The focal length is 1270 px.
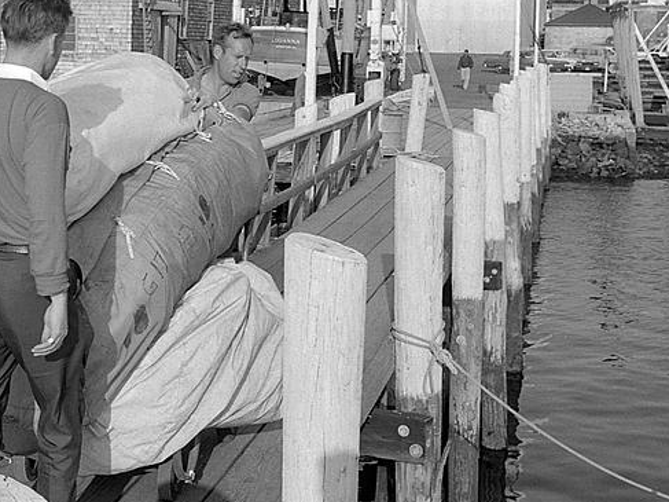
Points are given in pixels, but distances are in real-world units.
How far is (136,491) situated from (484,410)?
5774mm

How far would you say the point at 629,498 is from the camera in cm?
987

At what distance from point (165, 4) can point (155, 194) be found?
39.5 ft

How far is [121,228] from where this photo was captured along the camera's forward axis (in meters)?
4.84

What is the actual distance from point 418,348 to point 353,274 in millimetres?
1742

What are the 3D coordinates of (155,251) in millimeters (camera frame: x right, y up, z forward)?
(-690, -1, 4900)

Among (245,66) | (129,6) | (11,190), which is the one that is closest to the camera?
(11,190)

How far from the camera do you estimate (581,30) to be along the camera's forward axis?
66.0 meters

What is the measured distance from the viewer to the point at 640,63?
156ft

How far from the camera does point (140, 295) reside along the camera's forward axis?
468 centimetres

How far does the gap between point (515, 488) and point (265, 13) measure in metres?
24.6

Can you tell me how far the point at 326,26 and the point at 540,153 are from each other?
14.8ft

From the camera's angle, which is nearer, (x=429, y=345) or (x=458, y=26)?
(x=429, y=345)

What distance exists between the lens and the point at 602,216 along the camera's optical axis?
24541 millimetres

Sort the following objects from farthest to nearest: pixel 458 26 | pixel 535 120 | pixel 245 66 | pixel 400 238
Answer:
pixel 458 26 > pixel 535 120 > pixel 245 66 > pixel 400 238

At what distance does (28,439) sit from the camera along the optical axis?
4504 mm

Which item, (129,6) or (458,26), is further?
(458,26)

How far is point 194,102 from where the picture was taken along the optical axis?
6.29 meters

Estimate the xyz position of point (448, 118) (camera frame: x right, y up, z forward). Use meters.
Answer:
(1.94, 2.25, 21.86)

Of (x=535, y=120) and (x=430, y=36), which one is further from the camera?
(x=430, y=36)

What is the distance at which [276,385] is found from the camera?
5446mm

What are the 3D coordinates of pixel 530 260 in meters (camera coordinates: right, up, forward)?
(2.79, -0.13, 18.35)

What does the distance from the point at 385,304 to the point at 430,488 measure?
6.28 feet
